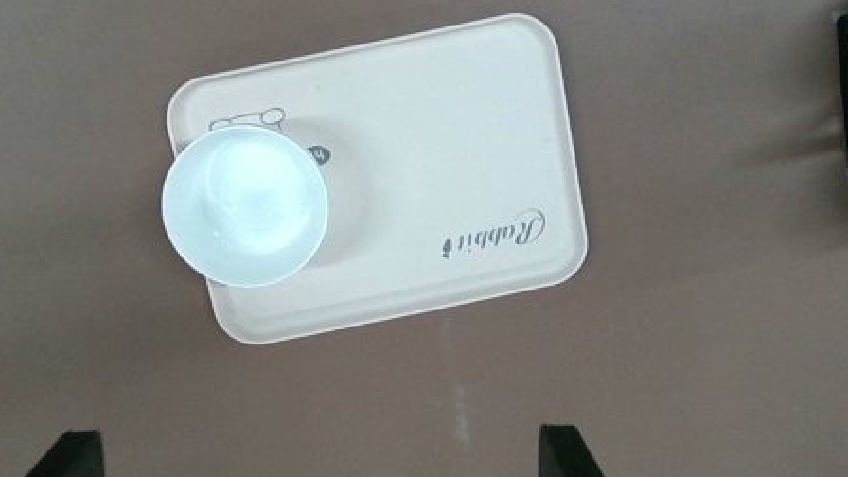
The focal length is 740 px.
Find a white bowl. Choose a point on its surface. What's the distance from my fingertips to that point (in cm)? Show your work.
Where the fingertips would meet: pixel (325, 440), depth ≈ 16.4 cm
White bowl: pixel (245, 192), depth ≈ 56.6 cm
Forward = object depth - fingertip depth = 56.6 - 16.4 = 40.2 cm
Right of the fingertips ≈ -8.7 cm
Down from the fingertips ≈ -4.0 cm
Total distance = √(forward² + right² + down²) = √(40.2² + (-8.7)² + (-4.0)²) = 41.3 cm
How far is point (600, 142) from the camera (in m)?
0.585
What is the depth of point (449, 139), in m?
0.579
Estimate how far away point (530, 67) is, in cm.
57.0
